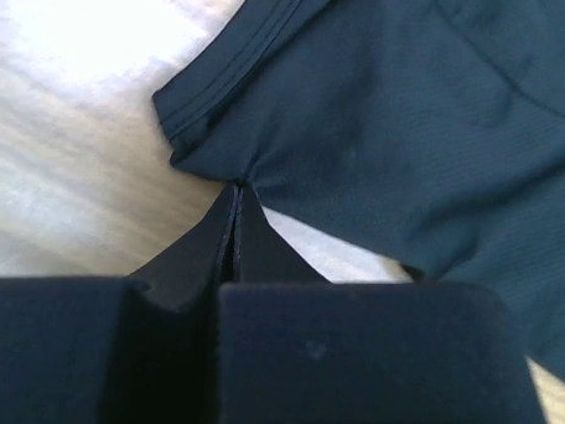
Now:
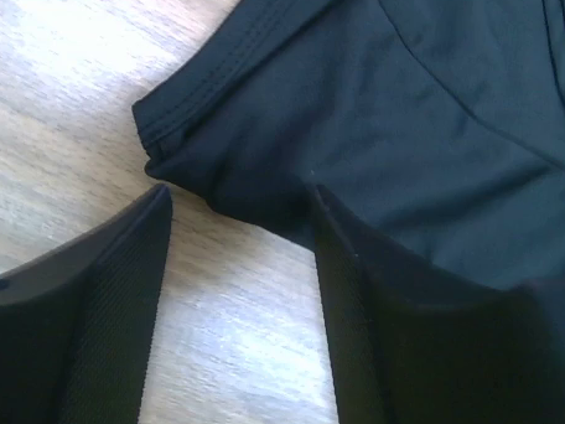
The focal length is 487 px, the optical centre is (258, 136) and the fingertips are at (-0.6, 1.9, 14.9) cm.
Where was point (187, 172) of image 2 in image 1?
[214, 164]
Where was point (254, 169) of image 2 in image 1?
[287, 156]
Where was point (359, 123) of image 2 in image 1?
[398, 102]
